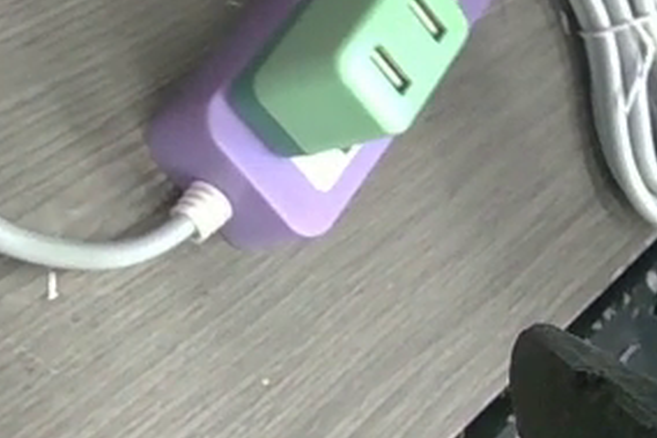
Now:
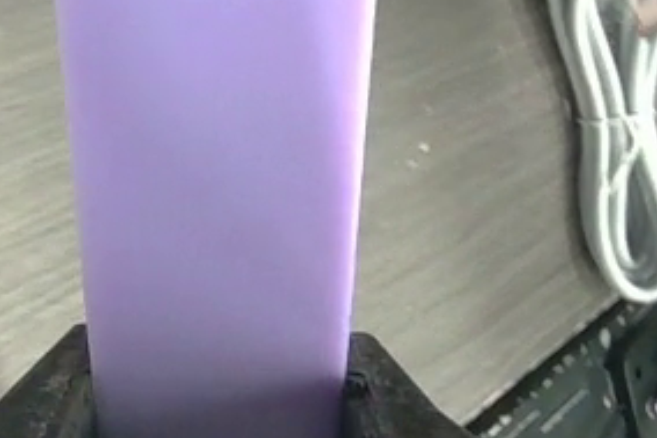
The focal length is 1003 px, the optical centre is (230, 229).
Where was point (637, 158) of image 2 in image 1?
[654, 66]
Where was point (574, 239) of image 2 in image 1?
[596, 172]
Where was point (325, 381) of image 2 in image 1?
moved
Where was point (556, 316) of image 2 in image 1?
[587, 264]
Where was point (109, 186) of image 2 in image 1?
moved
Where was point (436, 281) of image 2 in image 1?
[422, 248]
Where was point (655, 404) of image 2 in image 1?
out of view
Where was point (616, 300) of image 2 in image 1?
out of view
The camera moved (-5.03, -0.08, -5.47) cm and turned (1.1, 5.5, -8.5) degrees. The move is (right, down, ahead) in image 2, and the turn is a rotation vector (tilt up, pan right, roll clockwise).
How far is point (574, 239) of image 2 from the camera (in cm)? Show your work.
Match in image 1: (596, 172)
Lens distortion: small
Without the rotation = (596, 172) rotated by (-1.1, -5.5, 8.5) degrees = (493, 239)
Parallax in x = 493 − 574 = -81 px
Pixels from centre = 493 − 230 = 263 px
Depth = (focal length × move right − pixels from centre × move ahead) ÷ parallax = (1003 × (-5.03) − 263 × (-5.47)) ÷ (-81) = (-5045.09 − (-1438.61)) ÷ (-81) = -3606.48 ÷ (-81) = 44.5 cm
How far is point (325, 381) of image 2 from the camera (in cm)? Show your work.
Match in image 1: it moved, so can't triangulate
Depth ≈ 11.6 cm
